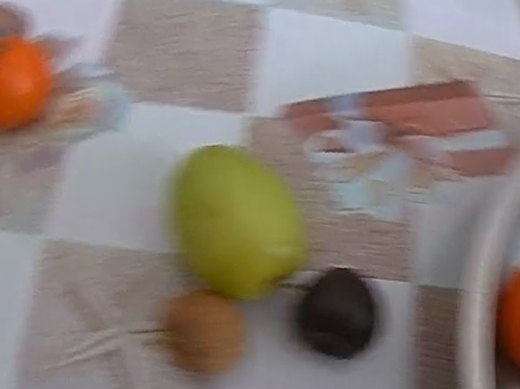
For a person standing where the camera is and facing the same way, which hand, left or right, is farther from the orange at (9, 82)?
right

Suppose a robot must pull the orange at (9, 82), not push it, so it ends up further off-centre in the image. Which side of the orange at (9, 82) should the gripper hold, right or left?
left

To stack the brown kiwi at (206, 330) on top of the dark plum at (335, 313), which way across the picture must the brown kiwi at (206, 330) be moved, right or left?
right

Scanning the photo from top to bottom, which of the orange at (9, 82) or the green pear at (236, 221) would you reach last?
the green pear

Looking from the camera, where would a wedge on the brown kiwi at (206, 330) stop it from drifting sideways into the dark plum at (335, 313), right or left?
right

